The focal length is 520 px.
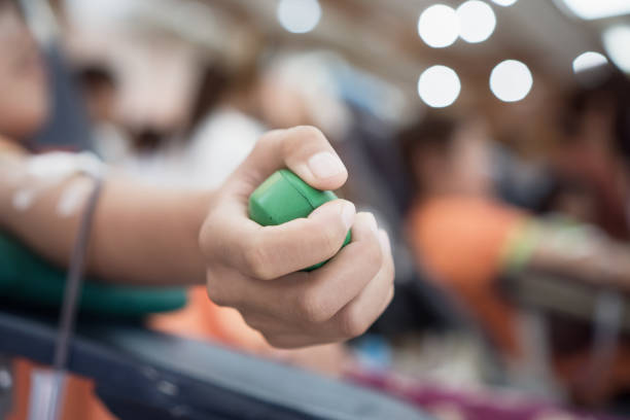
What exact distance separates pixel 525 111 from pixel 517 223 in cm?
158

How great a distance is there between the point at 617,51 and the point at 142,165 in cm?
89

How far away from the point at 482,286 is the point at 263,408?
0.78 metres

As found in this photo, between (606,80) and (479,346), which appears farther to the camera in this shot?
(479,346)

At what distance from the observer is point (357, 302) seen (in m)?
0.21

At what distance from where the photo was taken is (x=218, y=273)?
0.22 metres

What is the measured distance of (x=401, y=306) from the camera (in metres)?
1.03

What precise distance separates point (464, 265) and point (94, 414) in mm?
824

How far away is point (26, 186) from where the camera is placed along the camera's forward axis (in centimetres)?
31

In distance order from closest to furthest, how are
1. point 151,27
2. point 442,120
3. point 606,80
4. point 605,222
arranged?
point 606,80
point 605,222
point 442,120
point 151,27

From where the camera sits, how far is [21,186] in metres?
0.32

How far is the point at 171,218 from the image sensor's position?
28 centimetres

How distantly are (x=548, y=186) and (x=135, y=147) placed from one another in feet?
4.49

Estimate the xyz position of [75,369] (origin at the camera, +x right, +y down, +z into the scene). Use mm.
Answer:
(-133, 89, 291)

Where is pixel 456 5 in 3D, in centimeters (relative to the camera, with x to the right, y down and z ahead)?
(9, -13, 32)

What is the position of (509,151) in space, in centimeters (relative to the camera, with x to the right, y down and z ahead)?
(90, -27, 242)

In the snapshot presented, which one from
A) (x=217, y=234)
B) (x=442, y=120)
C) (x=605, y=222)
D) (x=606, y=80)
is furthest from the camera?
(x=442, y=120)

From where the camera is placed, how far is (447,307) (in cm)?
110

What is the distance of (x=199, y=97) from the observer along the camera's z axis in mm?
1114

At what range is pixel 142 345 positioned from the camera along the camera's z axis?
0.34 m

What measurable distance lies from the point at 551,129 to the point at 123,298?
129 centimetres

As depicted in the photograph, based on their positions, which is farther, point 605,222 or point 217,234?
point 605,222

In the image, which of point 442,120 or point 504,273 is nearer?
point 504,273
